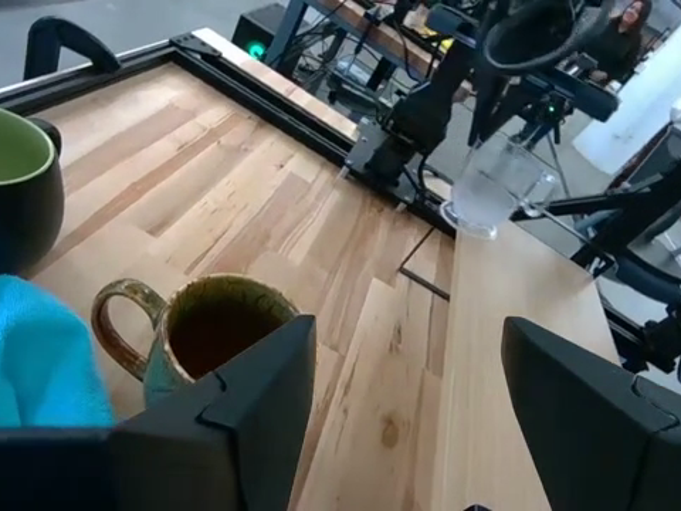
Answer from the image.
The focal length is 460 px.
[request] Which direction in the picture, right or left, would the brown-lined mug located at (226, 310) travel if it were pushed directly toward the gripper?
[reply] right
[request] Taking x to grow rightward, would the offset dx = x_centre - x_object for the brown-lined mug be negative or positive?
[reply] positive
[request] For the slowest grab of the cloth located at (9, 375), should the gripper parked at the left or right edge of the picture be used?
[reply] right
